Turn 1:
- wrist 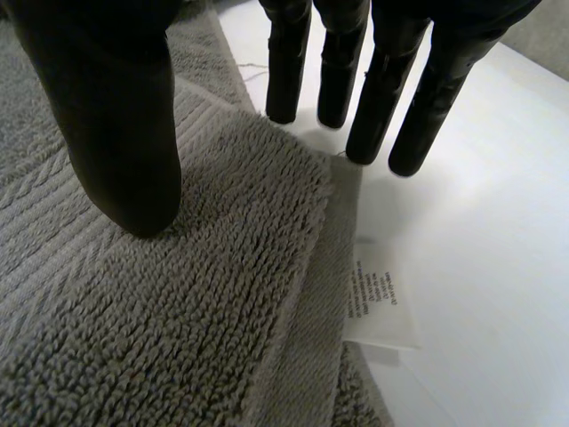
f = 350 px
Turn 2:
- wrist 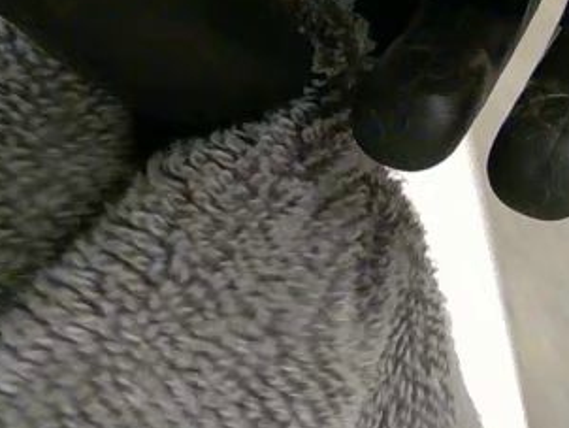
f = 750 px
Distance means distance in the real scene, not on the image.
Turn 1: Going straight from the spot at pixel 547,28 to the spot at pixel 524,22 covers 1.2 inches.
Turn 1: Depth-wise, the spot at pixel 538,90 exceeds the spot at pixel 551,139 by 4.2 inches.
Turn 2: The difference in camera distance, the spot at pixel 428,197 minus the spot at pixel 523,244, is -3.8 inches.
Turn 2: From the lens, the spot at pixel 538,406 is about 25.5 inches away.
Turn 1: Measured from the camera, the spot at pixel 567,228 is 8.1 inches away.
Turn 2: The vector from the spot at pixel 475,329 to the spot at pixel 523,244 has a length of 5.7 inches.
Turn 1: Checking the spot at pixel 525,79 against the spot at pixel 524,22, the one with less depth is the spot at pixel 525,79.
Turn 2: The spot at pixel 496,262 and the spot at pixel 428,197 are 5.9 inches apart.
